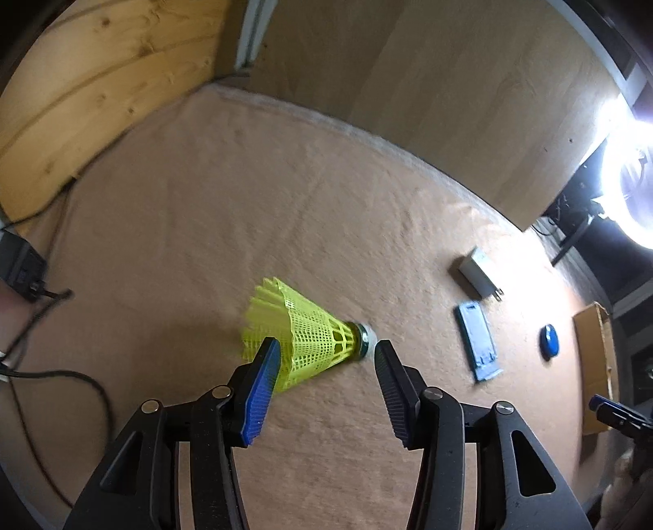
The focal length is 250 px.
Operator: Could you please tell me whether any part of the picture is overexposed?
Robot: Yes, the bright ring-shaped light at the right edge is blown out to white.
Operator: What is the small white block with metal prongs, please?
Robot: A power adapter plug
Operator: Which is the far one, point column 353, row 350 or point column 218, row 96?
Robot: point column 218, row 96
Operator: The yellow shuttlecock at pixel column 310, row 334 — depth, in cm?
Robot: 12.2
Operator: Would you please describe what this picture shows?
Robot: A black two-fingered gripper with blue-edged tips reaches towards a yellow shuttlecock on a brown-covered surface, with a white plug, a light blue object, a small dark blue object, black cables and a bright ring-shaped light around it.
